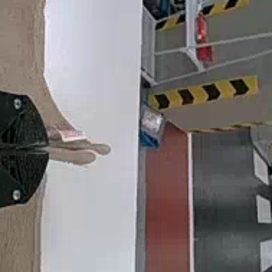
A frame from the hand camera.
From the camera's viewpoint, is pixel (248, 94) closer in than pixel (76, 228)? No.
Is pixel (235, 269) less than 2 metres from the camera? No.
Depth-wise, pixel (29, 65) or pixel (130, 48): which comes first? Pixel (29, 65).
Is the gap between the camera and pixel (182, 71) smaller than 0.95 metres? No.
Estimate the distance between the camera and pixel (170, 19). Use m. No need to be exact. 2.4 metres.
